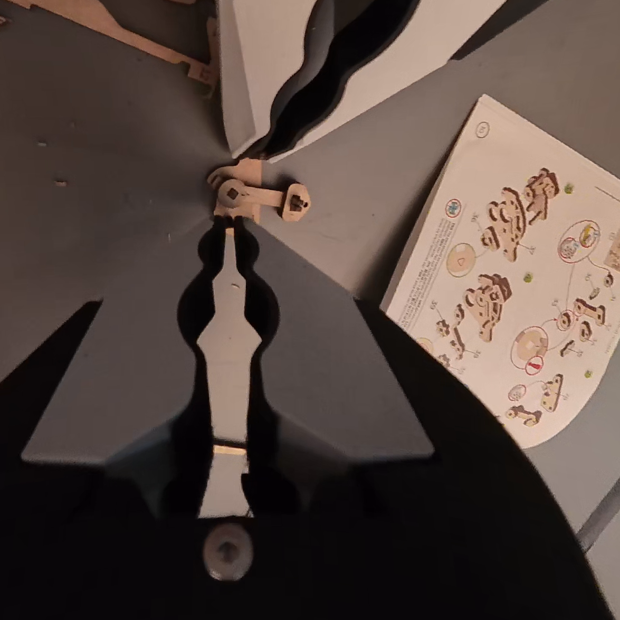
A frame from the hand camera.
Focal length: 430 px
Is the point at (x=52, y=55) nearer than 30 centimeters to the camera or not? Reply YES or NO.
YES.
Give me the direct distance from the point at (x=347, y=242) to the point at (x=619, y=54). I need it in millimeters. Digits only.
135
